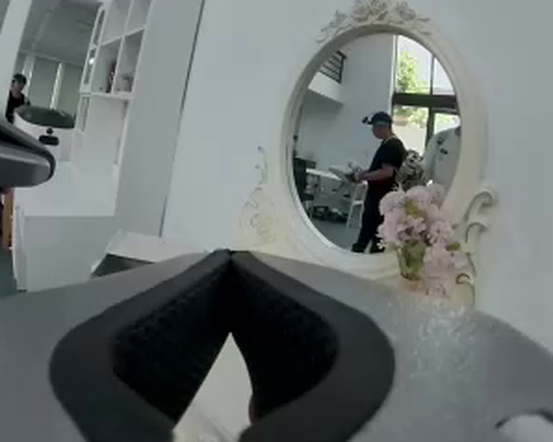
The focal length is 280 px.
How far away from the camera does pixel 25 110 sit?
1560mm

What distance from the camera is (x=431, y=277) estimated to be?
531 millimetres

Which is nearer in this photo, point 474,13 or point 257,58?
point 474,13

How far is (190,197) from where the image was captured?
1.12m

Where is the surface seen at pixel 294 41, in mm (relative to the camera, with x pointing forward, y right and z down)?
(704, 67, -510)

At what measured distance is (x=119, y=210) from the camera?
3.564 feet

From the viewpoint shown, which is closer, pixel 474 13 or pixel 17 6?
pixel 474 13

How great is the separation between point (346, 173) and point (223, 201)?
1.482 ft

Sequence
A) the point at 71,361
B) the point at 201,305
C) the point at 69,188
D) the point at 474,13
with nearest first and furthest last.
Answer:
the point at 71,361, the point at 201,305, the point at 474,13, the point at 69,188

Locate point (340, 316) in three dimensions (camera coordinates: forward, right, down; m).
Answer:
(0.080, 0.017, 0.026)

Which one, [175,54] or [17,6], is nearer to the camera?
[175,54]

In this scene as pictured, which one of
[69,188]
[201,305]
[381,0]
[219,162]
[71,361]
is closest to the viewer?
[71,361]

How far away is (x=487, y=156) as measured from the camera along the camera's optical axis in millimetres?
491

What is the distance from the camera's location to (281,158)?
78.6cm

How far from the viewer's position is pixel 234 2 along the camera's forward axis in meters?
0.82

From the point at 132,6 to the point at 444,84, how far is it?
1.31 meters

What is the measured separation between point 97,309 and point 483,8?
2.423 ft

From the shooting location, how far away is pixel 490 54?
437mm

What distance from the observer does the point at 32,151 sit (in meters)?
0.17

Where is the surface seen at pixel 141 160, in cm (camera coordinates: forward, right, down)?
(107.1, -56.0, -22.7)

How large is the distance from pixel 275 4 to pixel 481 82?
65.1 cm

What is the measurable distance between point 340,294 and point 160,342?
0.06 meters

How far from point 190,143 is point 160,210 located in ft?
1.20
